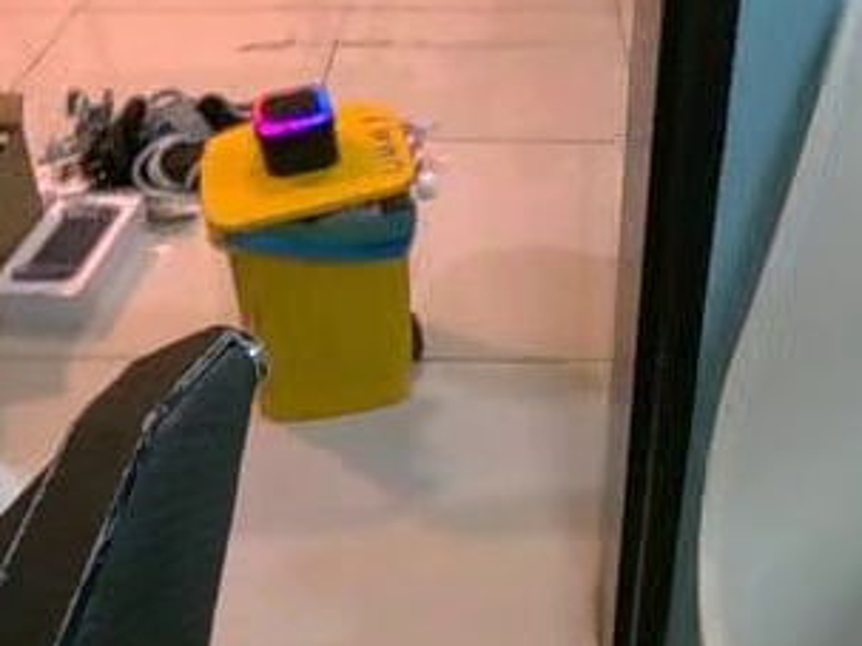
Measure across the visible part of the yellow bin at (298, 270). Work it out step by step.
Actual size ≈ 17.6 cm
Opposite edges: (233, 284), (408, 247)
Size in pixels = √((408 - 233)² + (284 - 247)²) = 179 px
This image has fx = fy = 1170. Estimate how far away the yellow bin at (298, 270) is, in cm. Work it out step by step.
Distance = focal length × actual size / size in pixels = 1170 × 17.6 / 179 = 115.0 cm
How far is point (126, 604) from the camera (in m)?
0.078
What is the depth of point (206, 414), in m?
0.098
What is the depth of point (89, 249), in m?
1.455
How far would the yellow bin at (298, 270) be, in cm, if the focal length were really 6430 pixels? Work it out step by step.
Distance = focal length × actual size / size in pixels = 6430 × 17.6 / 179 = 632.2 cm
